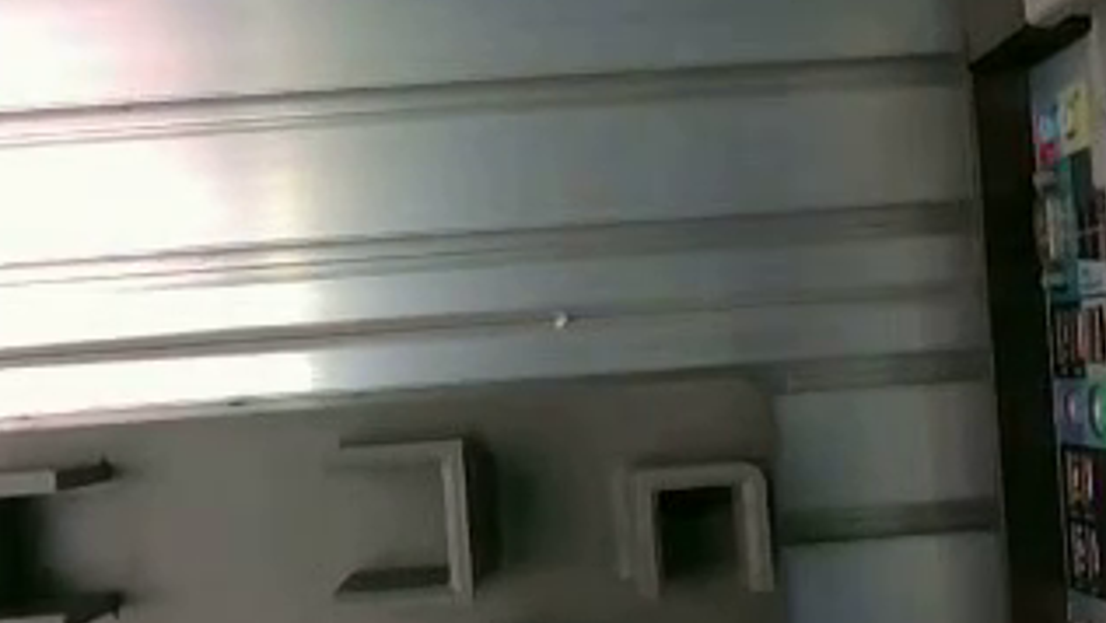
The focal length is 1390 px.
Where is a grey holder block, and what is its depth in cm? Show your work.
Position in the image: (691, 523)
Endpoints: (622, 535), (769, 526)
Apparent span = sqrt((769 - 622)^2 + (535 - 526)^2) = 147 px
True span: about 3.4 cm
Distance from the camera = focal length * true span / apparent span = 1390 * 3.4 / 147 = 32.1 cm
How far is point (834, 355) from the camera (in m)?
0.366
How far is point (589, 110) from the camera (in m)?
0.364
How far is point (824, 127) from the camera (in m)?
0.366
